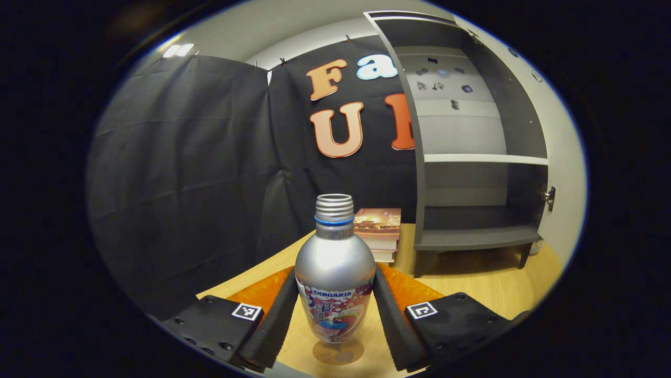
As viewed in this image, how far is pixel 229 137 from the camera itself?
70.7cm

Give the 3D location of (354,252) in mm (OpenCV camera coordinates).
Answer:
(12, 47, 103)

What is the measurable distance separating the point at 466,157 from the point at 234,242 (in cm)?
95.8

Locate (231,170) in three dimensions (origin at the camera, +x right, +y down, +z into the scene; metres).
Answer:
(-0.521, -0.106, 0.721)

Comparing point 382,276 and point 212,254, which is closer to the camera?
point 382,276

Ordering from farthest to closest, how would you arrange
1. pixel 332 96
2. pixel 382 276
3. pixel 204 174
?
pixel 332 96 → pixel 204 174 → pixel 382 276

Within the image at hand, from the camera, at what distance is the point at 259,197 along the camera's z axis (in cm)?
84.1

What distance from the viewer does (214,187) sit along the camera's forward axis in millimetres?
640

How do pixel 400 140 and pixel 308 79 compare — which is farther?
pixel 308 79

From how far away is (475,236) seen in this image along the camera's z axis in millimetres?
282

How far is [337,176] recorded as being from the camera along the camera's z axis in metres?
0.859

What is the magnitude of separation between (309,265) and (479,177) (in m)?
0.602

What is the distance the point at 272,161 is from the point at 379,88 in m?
0.740

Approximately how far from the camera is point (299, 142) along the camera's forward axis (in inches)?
37.05

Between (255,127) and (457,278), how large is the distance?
1180 millimetres

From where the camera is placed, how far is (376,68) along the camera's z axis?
0.631m

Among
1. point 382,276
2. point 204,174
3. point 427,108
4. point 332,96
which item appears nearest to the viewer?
point 382,276

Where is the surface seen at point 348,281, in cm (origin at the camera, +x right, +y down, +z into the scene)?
(0.8, 6.6, 9.2)

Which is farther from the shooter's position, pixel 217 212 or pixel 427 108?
pixel 217 212

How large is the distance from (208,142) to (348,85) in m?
0.783

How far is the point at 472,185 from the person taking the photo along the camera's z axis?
1.414 ft

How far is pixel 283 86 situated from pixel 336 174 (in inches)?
30.10

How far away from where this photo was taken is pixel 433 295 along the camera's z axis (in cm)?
7.2
